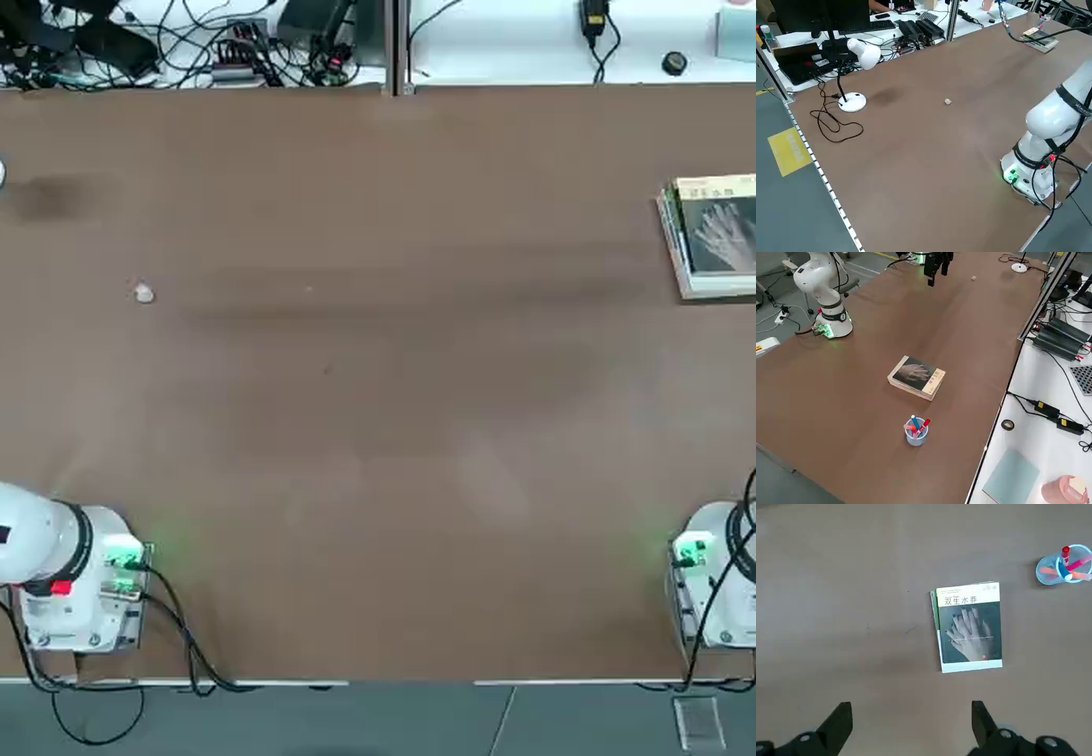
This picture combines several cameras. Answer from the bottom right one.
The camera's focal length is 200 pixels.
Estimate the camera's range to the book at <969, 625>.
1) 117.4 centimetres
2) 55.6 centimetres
2
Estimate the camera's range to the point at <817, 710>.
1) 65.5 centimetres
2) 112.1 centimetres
1
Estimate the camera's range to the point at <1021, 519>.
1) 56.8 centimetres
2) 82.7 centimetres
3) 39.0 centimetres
1
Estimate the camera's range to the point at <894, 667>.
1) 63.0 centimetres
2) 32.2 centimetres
1
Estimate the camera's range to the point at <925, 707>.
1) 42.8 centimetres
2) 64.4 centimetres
2
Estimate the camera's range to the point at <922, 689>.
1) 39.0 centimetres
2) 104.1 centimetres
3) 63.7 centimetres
3
